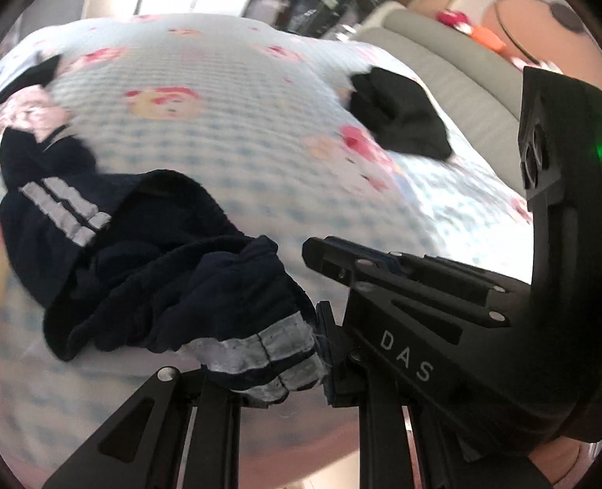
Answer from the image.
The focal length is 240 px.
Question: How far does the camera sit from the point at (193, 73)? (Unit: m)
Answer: Somewhere near 0.334 m.

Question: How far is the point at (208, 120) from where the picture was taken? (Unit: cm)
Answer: The camera is 26.3 cm from the point at (208, 120).

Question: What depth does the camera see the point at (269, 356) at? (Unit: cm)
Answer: It's 6.5 cm away.

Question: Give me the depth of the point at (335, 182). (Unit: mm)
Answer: The camera is 292 mm from the point at (335, 182).

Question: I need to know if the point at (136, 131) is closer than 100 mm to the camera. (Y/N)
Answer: N

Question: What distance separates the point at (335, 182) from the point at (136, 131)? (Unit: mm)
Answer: Roughly 250 mm in a straight line.

